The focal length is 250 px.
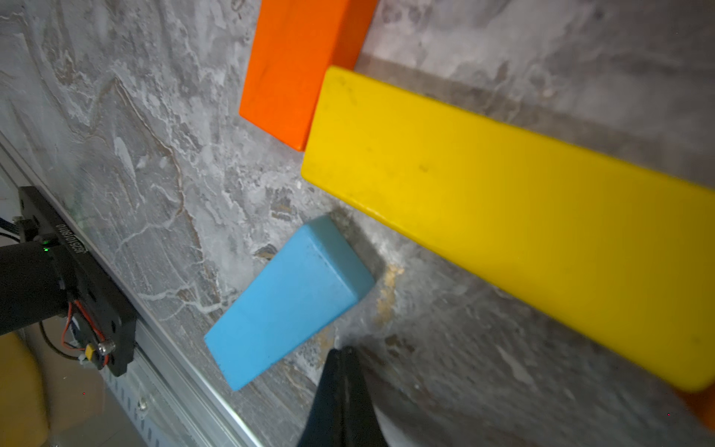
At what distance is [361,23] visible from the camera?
2.66 inches

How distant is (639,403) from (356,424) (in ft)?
0.216

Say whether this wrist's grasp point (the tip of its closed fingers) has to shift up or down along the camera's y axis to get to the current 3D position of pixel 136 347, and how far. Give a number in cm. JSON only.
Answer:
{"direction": "down", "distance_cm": 4.2}

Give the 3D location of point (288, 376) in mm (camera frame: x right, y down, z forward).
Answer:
(-25, 67, 115)

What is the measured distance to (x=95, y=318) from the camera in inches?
7.56

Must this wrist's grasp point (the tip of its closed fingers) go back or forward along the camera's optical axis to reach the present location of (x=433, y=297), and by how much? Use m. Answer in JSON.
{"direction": "back", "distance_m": 0.018}

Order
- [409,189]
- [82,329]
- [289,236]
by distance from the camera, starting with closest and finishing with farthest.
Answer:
[409,189]
[289,236]
[82,329]

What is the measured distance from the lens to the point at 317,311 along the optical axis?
81 millimetres

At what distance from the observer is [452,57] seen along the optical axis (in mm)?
64

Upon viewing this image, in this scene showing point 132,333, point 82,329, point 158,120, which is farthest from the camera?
point 82,329

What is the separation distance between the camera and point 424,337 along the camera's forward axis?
0.263 ft

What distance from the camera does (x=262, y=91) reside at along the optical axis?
7.6 centimetres

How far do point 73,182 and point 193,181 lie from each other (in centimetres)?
15.5

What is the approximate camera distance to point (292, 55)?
6.9 centimetres

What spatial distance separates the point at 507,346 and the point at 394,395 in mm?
42

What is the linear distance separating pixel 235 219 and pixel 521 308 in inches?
4.29

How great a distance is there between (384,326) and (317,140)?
61 millimetres

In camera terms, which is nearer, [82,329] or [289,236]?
[289,236]

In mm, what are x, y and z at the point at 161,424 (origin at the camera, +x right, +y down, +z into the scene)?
(-138, 145, 190)

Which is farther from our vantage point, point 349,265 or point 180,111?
point 180,111

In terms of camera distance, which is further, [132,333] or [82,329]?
[82,329]

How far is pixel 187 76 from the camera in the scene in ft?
0.367

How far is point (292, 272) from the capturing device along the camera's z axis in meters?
0.083

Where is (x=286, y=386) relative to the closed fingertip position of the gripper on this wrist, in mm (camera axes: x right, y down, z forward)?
(-27, 21, 22)

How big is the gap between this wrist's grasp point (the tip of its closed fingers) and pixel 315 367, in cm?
1.8

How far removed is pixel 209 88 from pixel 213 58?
1.1 cm

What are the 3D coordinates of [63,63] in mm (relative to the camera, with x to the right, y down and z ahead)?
(-189, -99, 168)
